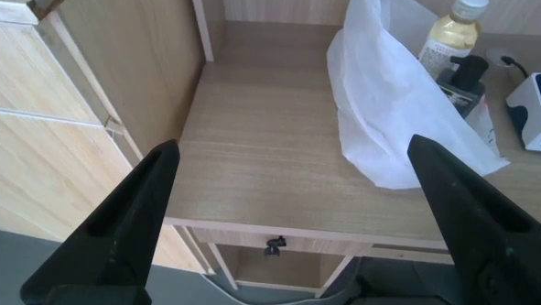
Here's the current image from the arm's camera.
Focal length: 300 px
In this photo, of pixel 516,296 and pixel 258,299, the more distant one is pixel 258,299.
In this photo, of pixel 67,299 and pixel 249,63, the more distant one is pixel 249,63.
In this photo, of pixel 475,96 and pixel 482,32, the more distant one is pixel 482,32.
From pixel 482,32 to pixel 258,299 it is 925 millimeters.
